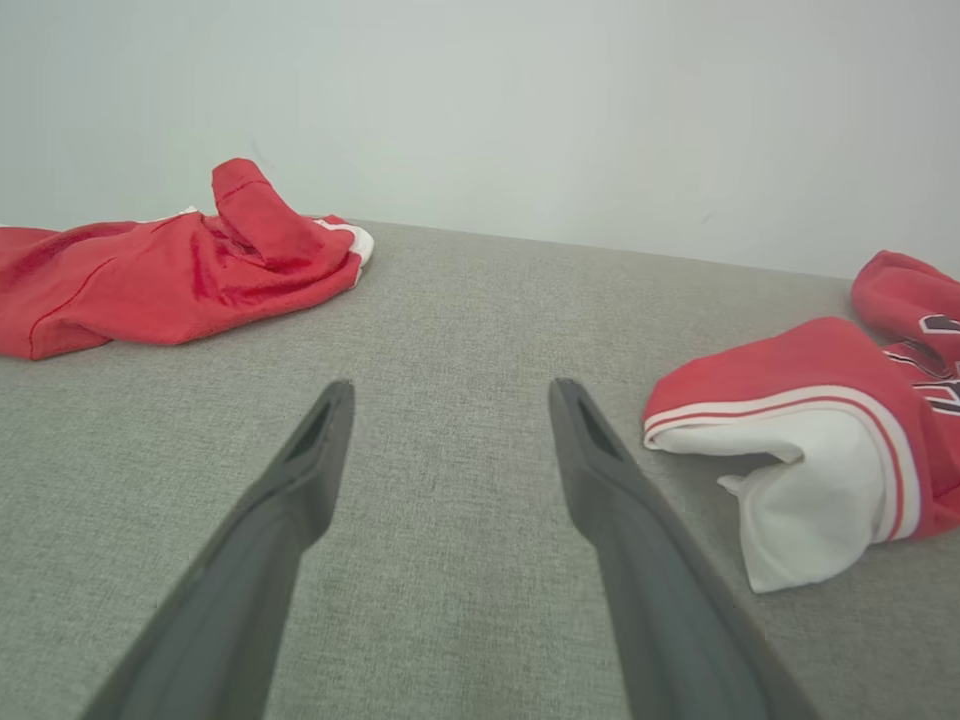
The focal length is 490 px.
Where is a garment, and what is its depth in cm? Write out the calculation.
Pixel: (918, 428)
Opposite edges: (833, 318), (953, 527)
Apparent span = sqrt((953 - 833)^2 + (527 - 318)^2) = 241 px
Real span ≈ 10.2 cm
Depth = focal length * real span / apparent span = 490 * 10.2 / 241 = 20.7 cm
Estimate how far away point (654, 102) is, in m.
0.566
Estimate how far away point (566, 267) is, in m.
0.413
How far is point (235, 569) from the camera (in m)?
0.066
